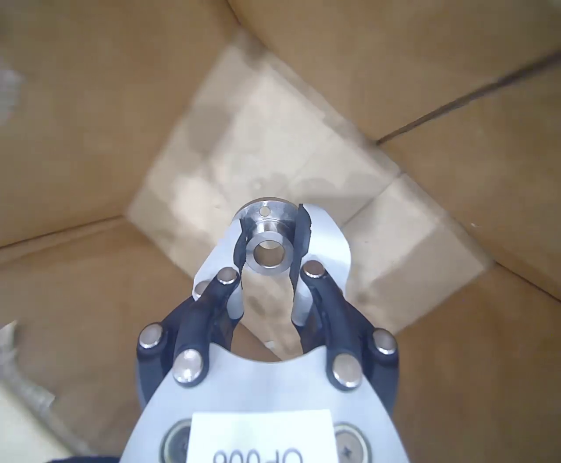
The range from the camera to the surface at [53, 325] is 0.13 m.
The straight-line distance between the surface at [280, 74] and the surface at [295, 135] is 0.05 m.
The camera sees the surface at [474, 150] at a depth of 0.07 m.
The nearer to the camera, of the surface at [393, 347] and the surface at [295, 135], is the surface at [393, 347].
The distance between the lens and the surface at [159, 160] is 0.21 m.
Of the surface at [280, 74] and the surface at [429, 115], nearest the camera position is the surface at [429, 115].
